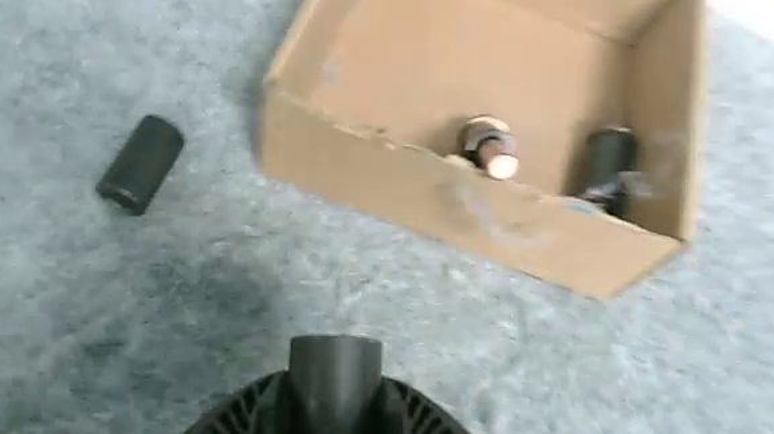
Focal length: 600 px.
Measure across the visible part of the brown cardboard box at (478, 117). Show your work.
True size ≈ 15.8 cm
Endpoints: (263, 104), (700, 131)
Size in the image = √((700 − 263)² + (131 − 104)²) = 438 px
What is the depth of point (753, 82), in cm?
32.2
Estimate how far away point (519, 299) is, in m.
0.236
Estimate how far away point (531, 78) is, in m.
0.287
